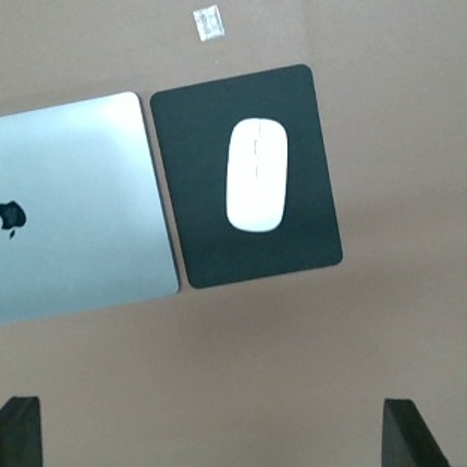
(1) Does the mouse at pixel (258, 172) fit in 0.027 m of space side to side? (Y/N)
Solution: N
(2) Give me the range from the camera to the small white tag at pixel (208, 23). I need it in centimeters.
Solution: About 56.3 cm
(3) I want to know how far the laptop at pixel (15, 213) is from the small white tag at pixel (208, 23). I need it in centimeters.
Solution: About 27.6 cm
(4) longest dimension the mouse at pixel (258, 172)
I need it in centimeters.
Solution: About 11.5 cm
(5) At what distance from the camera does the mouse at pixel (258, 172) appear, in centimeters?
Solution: About 58.4 cm
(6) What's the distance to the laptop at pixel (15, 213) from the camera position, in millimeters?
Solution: About 595 mm
